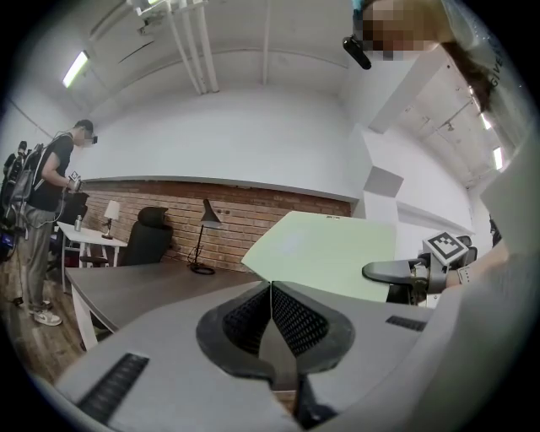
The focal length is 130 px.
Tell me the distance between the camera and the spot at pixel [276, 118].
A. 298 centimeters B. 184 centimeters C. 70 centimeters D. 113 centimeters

D

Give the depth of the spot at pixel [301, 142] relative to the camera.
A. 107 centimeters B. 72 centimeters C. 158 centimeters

A

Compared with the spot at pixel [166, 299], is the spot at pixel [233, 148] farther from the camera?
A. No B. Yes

B

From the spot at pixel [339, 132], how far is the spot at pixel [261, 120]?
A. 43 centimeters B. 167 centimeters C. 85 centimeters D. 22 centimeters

C

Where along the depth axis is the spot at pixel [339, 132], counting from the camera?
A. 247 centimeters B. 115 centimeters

B

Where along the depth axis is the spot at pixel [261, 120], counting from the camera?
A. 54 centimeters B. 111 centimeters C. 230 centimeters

B

